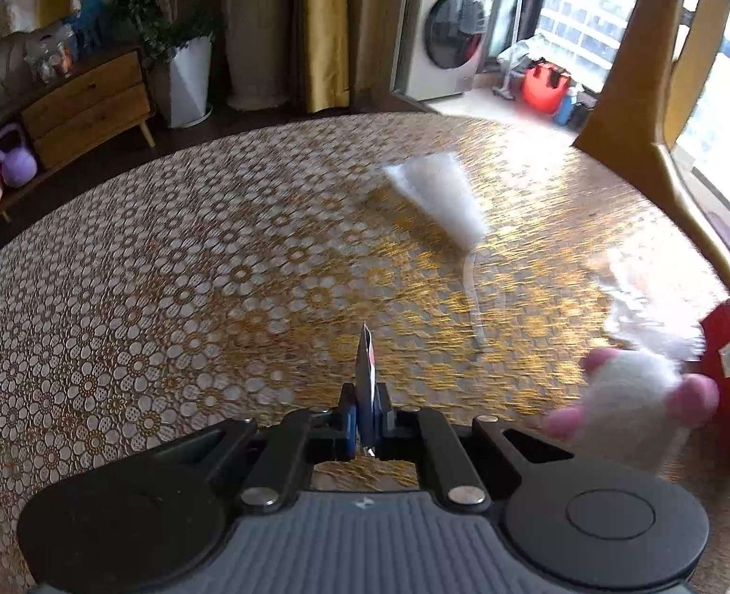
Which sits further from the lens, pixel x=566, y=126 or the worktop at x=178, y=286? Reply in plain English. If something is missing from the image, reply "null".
I think pixel x=566, y=126.
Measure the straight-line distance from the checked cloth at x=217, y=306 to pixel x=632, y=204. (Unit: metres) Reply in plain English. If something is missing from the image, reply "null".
null
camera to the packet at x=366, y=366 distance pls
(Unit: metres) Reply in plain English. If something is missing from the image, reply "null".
It's about 0.126 m away.
